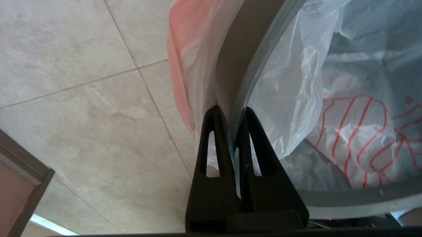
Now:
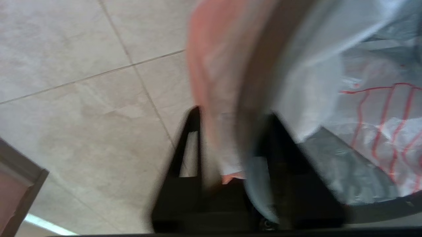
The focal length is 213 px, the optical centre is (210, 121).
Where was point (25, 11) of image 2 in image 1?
[41, 20]
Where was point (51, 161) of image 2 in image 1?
[57, 161]
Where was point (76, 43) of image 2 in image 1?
[86, 48]
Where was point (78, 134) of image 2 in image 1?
[84, 134]
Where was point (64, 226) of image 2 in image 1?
[67, 227]
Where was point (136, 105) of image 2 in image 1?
[140, 106]
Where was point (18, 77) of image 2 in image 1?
[31, 80]
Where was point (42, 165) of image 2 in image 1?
[49, 165]
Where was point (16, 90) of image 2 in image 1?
[29, 91]
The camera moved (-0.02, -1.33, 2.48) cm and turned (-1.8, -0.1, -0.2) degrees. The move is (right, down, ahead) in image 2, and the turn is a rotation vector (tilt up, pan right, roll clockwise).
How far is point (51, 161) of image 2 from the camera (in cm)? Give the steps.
Match in image 1: (57, 161)
Lens distortion: small
Without the rotation = (57, 161) rotated by (1.8, 0.1, 0.2) degrees = (58, 154)
Parallax in x = 58 - 51 = 7 px, too small to triangulate
Depth ≈ 47.5 cm
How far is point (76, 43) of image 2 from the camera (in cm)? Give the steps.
Match in image 1: (86, 48)
Lens distortion: small
Without the rotation = (86, 48) rotated by (1.8, 0.1, 0.2) degrees = (85, 40)
Parallax in x = 85 - 76 = 9 px, too small to triangulate
Depth ≈ 32.0 cm
